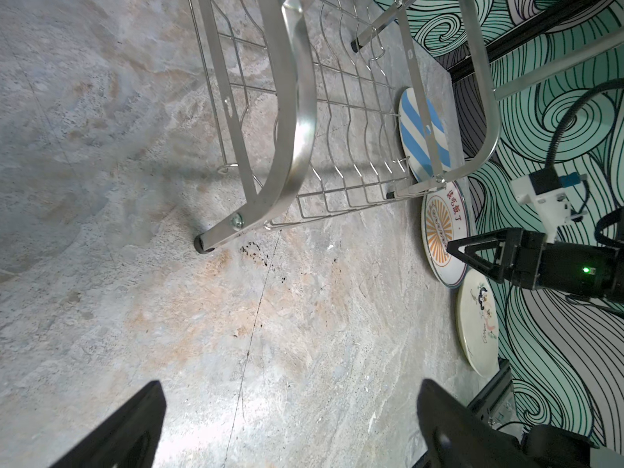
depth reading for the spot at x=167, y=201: 19.8 cm
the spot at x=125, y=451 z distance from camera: 6.7 cm
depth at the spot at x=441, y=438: 8.2 cm
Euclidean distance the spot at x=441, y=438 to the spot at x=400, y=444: 34.4 cm
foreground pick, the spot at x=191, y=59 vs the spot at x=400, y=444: The spot at x=191, y=59
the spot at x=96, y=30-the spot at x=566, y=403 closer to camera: The spot at x=96, y=30
